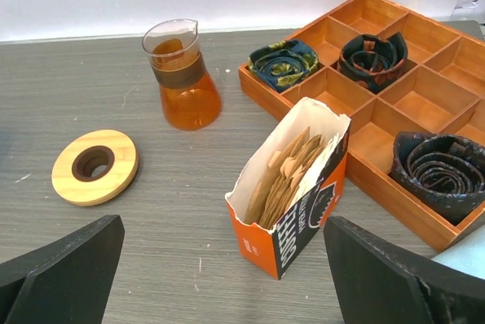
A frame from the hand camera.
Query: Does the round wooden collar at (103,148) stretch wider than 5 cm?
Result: yes
